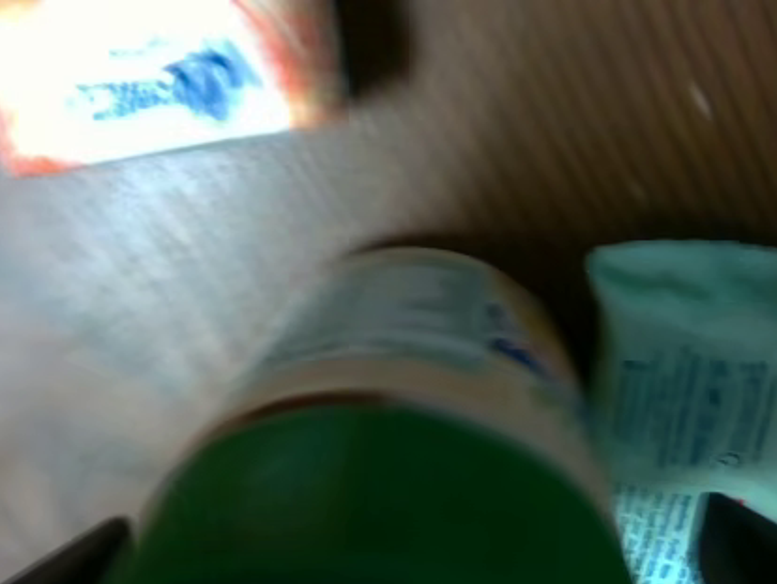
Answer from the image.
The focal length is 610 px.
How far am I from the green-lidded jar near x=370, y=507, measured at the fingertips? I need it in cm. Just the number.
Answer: 3.9
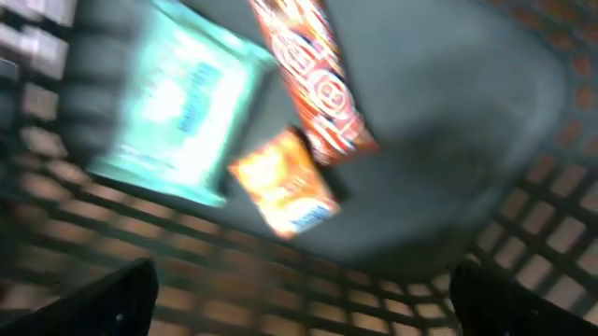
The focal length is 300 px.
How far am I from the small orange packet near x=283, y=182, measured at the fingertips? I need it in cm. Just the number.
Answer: 13.7
